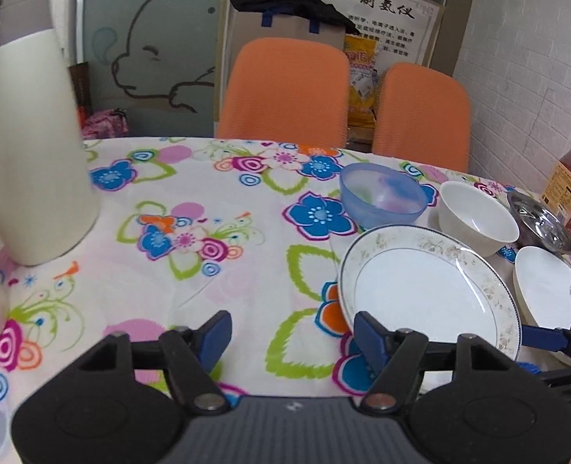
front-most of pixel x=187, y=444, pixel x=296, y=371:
Pixel x=187, y=444.
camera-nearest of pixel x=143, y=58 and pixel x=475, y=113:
Pixel x=475, y=113.
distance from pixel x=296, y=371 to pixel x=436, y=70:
1468 millimetres.
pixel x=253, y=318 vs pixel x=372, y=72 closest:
Pixel x=253, y=318.
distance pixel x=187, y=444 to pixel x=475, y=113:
1341 millimetres.
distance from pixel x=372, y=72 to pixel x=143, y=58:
1075 millimetres.
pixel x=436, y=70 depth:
1111 millimetres.
